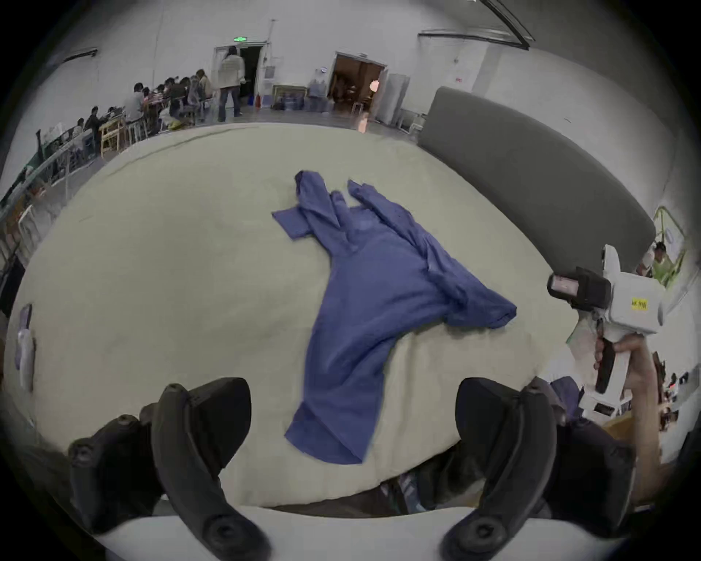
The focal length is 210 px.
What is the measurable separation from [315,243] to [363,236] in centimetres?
8.4

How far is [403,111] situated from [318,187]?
7091 mm

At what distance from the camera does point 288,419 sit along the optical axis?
0.180 m

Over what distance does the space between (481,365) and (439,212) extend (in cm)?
44.7

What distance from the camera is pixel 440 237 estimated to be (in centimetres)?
46.4

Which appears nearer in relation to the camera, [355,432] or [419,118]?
[355,432]

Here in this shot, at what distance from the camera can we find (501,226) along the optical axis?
2.180 ft

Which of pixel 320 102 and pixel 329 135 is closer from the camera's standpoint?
pixel 329 135

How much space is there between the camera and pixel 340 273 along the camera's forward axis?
0.312 m

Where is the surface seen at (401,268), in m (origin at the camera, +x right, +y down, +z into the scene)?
(0.082, -0.020, 0.332)

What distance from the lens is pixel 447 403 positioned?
22.0 centimetres

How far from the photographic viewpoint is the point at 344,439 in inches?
6.72

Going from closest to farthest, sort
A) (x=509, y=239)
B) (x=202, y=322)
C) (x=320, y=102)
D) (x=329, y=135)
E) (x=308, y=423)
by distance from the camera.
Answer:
(x=308, y=423) → (x=202, y=322) → (x=509, y=239) → (x=329, y=135) → (x=320, y=102)

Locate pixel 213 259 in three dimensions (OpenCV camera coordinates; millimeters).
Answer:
(-216, -34, 281)

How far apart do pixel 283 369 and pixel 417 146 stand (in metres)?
1.603

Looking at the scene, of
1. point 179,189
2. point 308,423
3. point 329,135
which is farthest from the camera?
point 329,135

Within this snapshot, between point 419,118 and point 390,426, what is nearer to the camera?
point 390,426

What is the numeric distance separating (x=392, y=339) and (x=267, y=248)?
0.782 feet

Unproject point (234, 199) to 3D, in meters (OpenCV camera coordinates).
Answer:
(-0.253, -0.177, 0.383)

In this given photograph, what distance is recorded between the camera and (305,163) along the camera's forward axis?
0.571 metres

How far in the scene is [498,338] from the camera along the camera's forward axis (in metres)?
0.308

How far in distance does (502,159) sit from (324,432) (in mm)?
1181

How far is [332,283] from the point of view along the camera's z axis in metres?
0.299
